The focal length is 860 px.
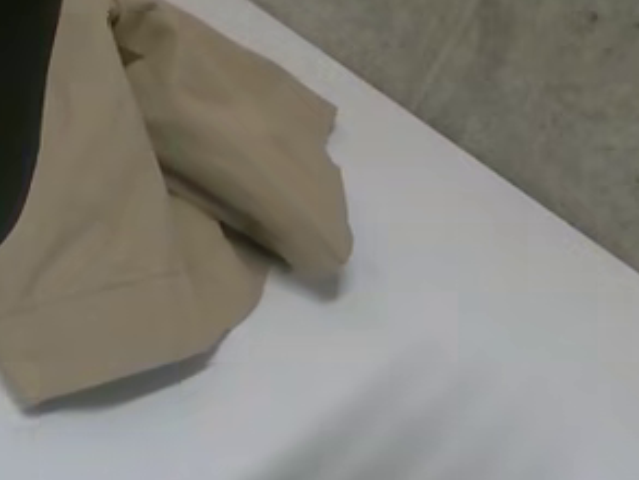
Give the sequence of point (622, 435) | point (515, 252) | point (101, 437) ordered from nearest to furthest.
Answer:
point (101, 437)
point (622, 435)
point (515, 252)

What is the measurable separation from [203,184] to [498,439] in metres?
0.185

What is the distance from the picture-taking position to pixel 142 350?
34.5 centimetres

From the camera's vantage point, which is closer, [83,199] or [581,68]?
[83,199]

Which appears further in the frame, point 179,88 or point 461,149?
point 461,149

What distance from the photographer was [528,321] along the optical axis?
52.5cm

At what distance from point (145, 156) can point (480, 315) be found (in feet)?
0.772

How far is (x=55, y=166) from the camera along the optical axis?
0.346 meters

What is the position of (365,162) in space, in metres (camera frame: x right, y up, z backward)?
(0.035, 0.058, -0.638)

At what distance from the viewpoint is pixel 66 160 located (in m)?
0.348

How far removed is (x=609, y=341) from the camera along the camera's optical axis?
1.801 ft

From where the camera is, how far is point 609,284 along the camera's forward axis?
627 mm

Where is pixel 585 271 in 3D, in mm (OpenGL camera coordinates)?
(200, -24, -629)

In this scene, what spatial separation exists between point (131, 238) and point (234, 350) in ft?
0.240

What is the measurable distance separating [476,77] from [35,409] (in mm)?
482

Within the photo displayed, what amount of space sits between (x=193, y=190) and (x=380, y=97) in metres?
0.361

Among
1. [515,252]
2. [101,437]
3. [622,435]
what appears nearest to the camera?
[101,437]

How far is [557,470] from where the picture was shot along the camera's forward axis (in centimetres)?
41.1

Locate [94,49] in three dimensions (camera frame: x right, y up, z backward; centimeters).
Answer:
(-9.0, 7.8, -36.0)

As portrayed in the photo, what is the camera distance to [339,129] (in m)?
0.666

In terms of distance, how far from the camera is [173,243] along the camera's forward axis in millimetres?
369

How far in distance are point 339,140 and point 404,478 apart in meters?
0.335
